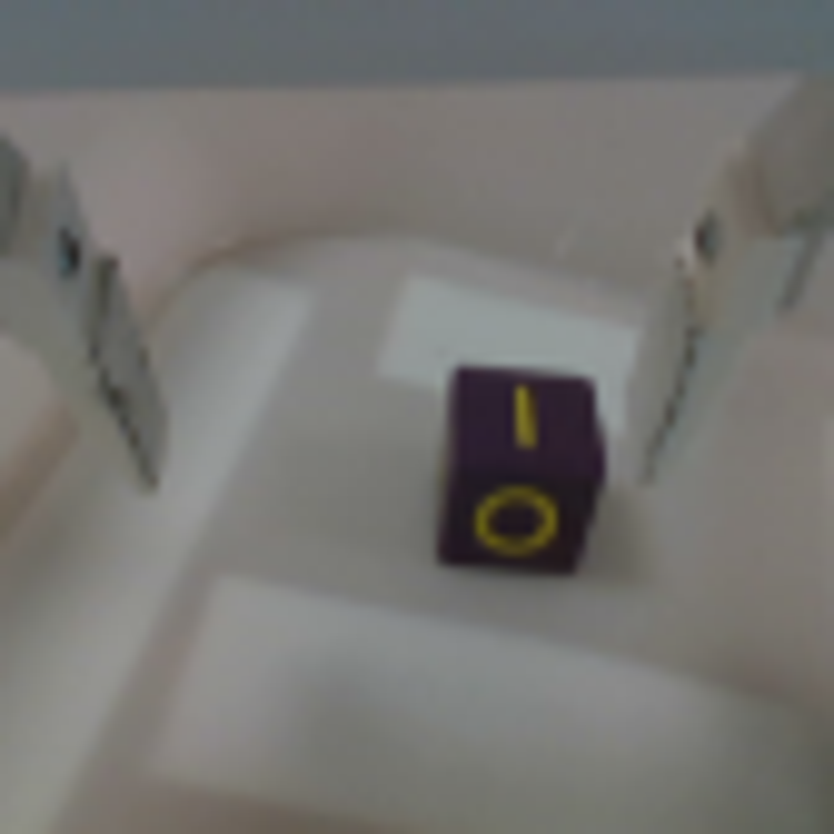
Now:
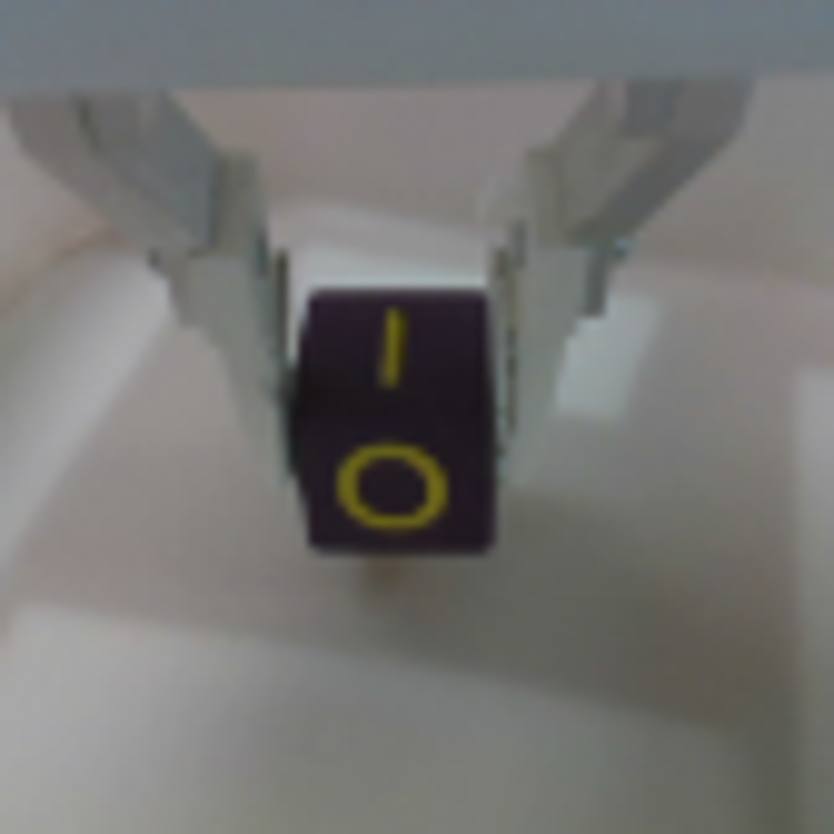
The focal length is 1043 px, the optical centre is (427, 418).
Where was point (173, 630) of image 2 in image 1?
[348, 610]
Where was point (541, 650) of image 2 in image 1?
[644, 643]
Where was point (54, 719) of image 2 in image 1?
[263, 678]
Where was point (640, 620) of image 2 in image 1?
[720, 623]
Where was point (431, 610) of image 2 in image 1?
[554, 606]
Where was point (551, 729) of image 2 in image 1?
[658, 707]
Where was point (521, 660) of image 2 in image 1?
[629, 650]
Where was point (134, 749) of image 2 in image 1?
[332, 705]
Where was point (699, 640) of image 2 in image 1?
[767, 642]
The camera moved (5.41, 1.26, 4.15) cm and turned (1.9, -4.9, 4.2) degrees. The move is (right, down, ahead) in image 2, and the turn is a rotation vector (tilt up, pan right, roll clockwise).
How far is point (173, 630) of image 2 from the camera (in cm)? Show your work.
Match in image 1: (348, 610)
Lens distortion: small
With the camera's turn undone = (348, 610) rotated by (-1.9, 4.9, -4.2) degrees = (453, 648)
Shift in x = 453 - 173 = 280 px
Pixels from centre = 453 - 427 = 26 px
Depth = (focal length × move right - pixels from centre × move ahead) / shift = (1043 × 5.41 - 26 × 4.15) / 280 = (5642.63 - 107.9) / 280 = 5534.73 / 280 = 19.8 cm
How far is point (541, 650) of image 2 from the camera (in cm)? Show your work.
Match in image 1: (644, 643)
Lens distortion: small
With the camera's turn undone = (644, 643) rotated by (-1.9, 4.9, -4.2) degrees = (759, 665)
Shift in x = 759 - 541 = 218 px
Pixels from centre = 759 - 427 = 332 px
Depth = (focal length × move right - pixels from centre × move ahead) / shift = (1043 × 5.41 - 332 × 4.15) / 218 = (5642.63 - 1377.8) / 218 = 4264.83 / 218 = 19.6 cm
